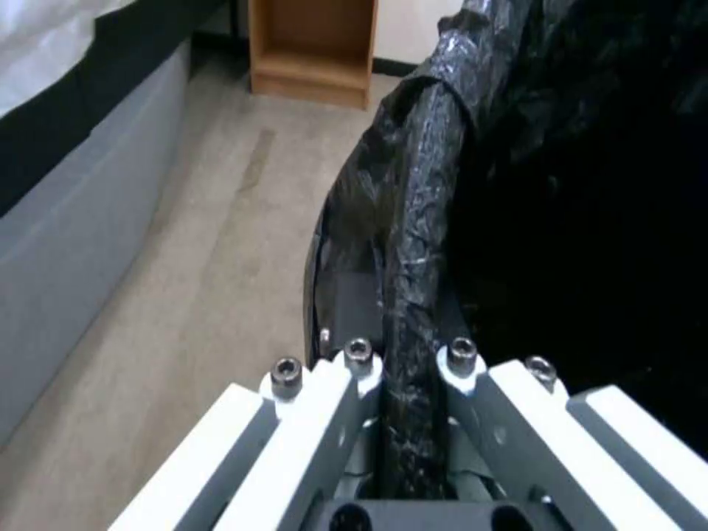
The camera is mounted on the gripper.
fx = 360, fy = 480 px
closer to camera (the point at [29, 361] vs the point at [288, 287]):
point at [29, 361]
estimated 3D distance, the point at [199, 221] to the point at [87, 498] (mm):
438
camera proximity the point at [199, 221] vs the point at [87, 498]:
point at [87, 498]
